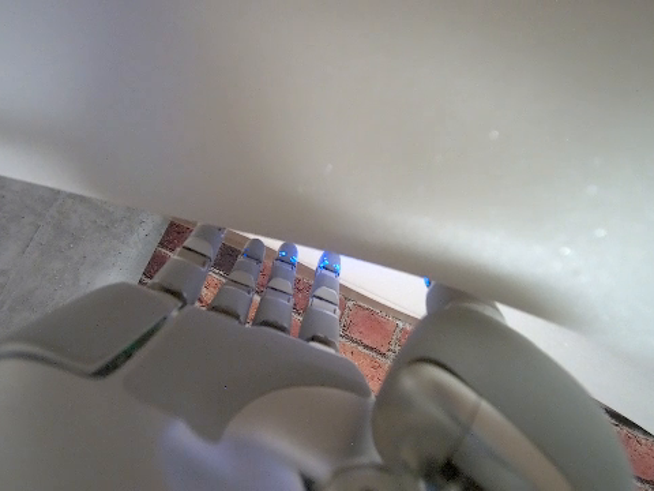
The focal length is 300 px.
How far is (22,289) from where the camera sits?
0.45 metres

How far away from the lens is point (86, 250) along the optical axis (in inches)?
21.46

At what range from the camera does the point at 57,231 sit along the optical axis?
48.1cm

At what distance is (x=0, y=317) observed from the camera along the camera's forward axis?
0.43m

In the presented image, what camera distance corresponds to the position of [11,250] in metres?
0.42

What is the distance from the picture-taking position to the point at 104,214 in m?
0.56

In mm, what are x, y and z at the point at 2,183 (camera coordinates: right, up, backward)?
(-454, 80, -385)

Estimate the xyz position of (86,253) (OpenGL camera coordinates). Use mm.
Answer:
(-468, -13, -547)

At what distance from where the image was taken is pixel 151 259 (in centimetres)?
61.1

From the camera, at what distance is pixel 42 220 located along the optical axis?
452 millimetres

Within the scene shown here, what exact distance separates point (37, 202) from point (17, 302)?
0.16m

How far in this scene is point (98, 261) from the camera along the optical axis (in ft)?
1.90

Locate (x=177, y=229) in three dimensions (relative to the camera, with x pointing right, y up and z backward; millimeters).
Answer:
(-326, 31, -632)
